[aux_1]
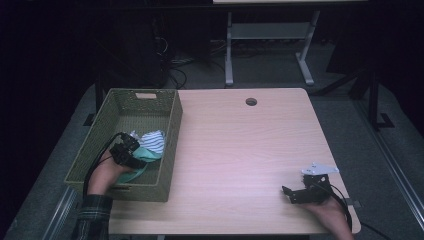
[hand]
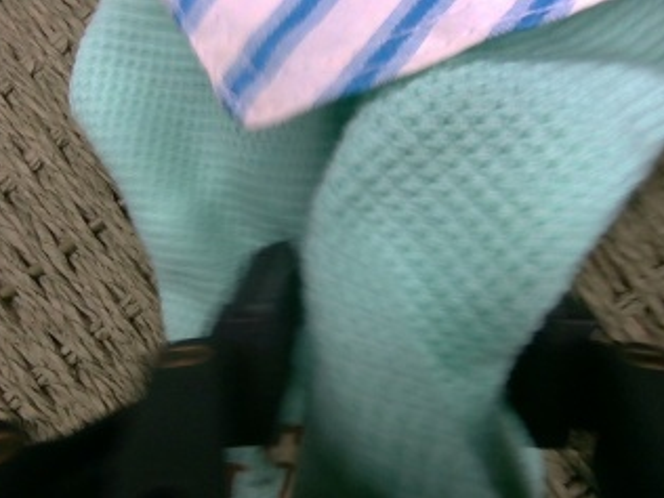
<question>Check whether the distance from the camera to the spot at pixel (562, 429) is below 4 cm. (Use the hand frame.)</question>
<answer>Nope</answer>
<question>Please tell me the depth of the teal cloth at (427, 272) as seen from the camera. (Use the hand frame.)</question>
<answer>Close to 7.1 cm.</answer>
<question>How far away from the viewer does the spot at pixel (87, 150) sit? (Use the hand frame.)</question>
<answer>Somewhere near 12.9 cm.</answer>
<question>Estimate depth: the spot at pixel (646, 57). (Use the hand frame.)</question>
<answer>Depth: 6.7 cm.</answer>
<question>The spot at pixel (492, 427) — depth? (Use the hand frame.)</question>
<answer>It's 7.5 cm away.</answer>
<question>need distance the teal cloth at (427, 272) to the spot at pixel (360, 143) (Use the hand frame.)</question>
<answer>They're about 2.3 cm apart.</answer>
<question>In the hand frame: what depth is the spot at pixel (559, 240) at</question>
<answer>Roughly 6.7 cm from the viewpoint.</answer>
